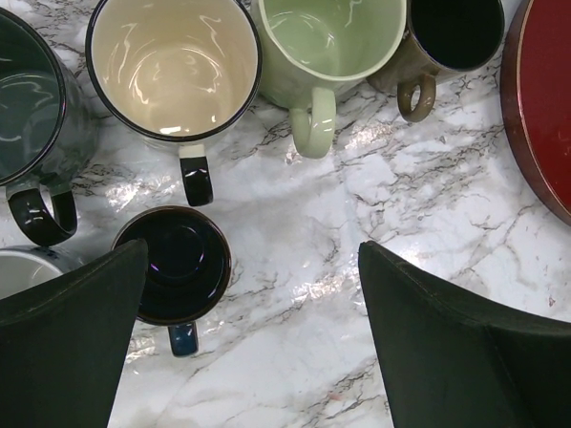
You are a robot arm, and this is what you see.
Q: Suppose someone nudged the green cup at x=329, y=26 farther from the gripper. In the camera's view, would it shift right or left?
A: right
Q: Gust hitting the round red lacquered tray at x=536, y=69 on its outward-facing side: would it move left or right in the photo?
A: left
